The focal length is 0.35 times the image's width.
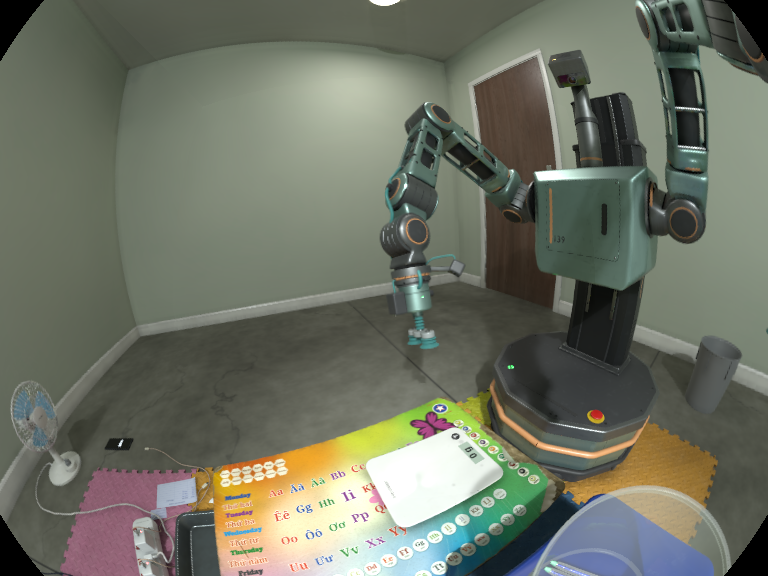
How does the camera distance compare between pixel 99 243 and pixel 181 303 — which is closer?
pixel 99 243

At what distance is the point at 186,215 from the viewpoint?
168.1 cm

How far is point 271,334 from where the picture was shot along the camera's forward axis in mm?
1718

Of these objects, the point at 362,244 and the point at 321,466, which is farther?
the point at 362,244

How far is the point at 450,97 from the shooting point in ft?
7.50

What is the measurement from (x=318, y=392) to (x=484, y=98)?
2.61 meters

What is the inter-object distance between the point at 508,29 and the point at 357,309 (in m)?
2.79

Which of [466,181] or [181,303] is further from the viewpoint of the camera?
[466,181]

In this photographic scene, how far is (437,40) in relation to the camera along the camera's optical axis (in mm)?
1761

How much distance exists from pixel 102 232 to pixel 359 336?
2.15m

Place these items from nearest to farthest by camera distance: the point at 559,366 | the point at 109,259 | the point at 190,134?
the point at 559,366 → the point at 109,259 → the point at 190,134

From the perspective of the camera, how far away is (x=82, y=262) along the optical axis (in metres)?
0.95

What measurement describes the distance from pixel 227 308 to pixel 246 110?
1.67 m

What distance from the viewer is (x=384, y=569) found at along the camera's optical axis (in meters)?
0.24

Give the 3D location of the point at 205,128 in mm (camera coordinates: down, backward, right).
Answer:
(-1291, -1565, -1444)

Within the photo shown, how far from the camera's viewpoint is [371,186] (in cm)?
224.0

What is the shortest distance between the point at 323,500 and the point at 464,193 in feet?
8.75

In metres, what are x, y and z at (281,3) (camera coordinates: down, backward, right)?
(-2.100, -1.065, -0.757)

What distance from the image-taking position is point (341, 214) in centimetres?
219.5

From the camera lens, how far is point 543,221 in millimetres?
583

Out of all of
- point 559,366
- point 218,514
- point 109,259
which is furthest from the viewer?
point 109,259

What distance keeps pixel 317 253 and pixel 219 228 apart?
33.63 inches

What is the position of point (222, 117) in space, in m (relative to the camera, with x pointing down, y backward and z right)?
(-1.388, -1.599, -1.314)
